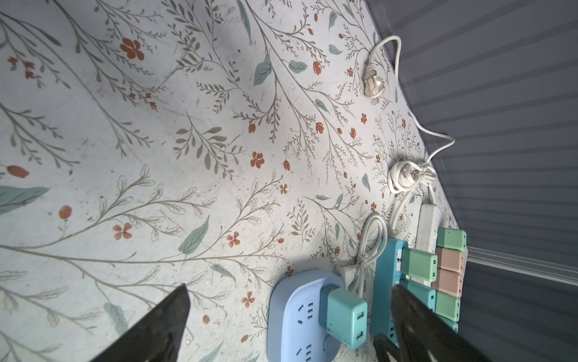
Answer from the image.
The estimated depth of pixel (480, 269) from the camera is 74.6 centimetres.
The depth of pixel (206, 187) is 18.6 centimetres.
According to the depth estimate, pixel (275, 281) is 23.1 centimetres from the camera.
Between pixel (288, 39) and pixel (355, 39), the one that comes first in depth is pixel (288, 39).
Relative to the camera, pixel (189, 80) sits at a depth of 17.8 centimetres.
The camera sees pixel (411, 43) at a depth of 39.4 centimetres.
